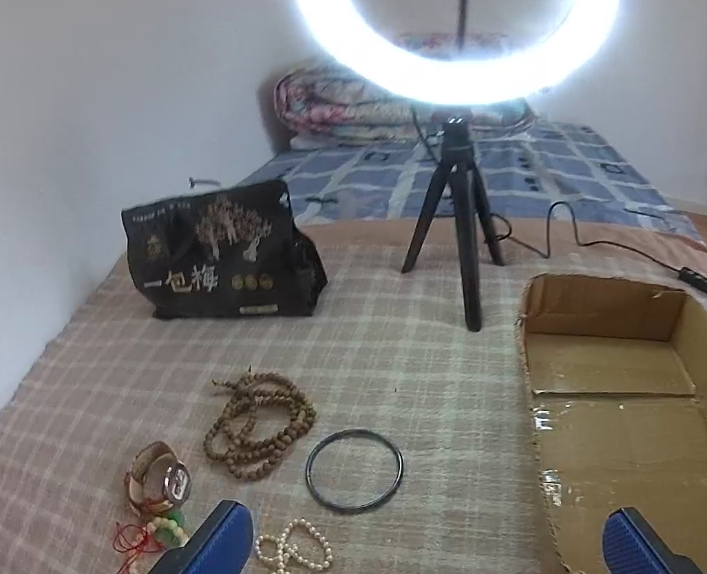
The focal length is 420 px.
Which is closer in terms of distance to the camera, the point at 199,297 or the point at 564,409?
the point at 564,409

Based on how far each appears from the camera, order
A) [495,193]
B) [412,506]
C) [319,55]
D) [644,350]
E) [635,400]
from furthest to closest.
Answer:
[319,55] > [495,193] > [644,350] > [635,400] > [412,506]

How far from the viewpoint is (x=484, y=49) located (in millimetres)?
947

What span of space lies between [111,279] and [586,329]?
69.4 centimetres

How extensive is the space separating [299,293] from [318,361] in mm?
85

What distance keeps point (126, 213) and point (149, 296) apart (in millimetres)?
109

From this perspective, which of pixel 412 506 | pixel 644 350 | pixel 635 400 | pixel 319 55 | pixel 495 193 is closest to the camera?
pixel 412 506

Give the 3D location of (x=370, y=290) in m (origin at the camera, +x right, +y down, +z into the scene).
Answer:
(0.018, 0.004, 0.477)

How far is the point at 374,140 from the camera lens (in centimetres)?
116.9

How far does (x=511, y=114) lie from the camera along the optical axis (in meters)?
1.051

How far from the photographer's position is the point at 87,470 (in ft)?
1.037

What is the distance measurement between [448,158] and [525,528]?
1.058 feet

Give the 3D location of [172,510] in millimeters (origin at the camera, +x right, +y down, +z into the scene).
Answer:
(-146, 158, 270)

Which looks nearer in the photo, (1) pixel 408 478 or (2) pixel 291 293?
(1) pixel 408 478

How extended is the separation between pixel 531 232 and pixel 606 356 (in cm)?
27.2

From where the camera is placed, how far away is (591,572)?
17.2cm

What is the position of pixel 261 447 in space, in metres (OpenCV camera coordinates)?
(-0.075, 0.120, 0.308)

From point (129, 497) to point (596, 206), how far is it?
2.565 feet

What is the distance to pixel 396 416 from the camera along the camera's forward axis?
1.037ft

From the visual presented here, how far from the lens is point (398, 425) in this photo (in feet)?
1.011

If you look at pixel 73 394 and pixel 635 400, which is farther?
pixel 73 394

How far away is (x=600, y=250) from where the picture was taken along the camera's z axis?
0.496 metres

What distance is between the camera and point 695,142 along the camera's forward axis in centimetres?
124.7
